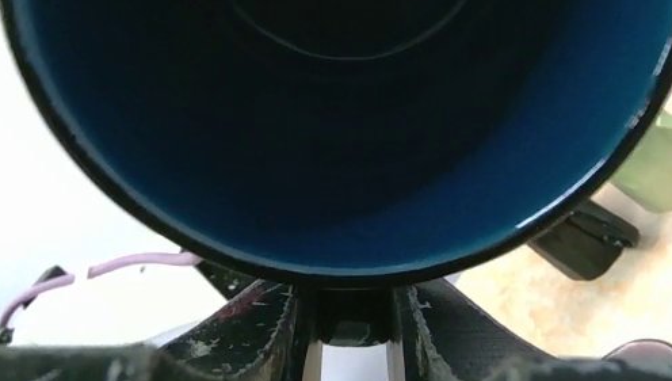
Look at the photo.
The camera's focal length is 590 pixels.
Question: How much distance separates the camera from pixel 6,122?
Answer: 767 millimetres

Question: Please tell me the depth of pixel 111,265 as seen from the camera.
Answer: 405 millimetres

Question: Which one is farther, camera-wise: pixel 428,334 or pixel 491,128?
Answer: Pixel 491,128

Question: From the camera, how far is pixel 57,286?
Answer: 436 millimetres

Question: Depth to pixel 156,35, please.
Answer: 113 millimetres

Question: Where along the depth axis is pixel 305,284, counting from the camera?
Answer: 97 millimetres

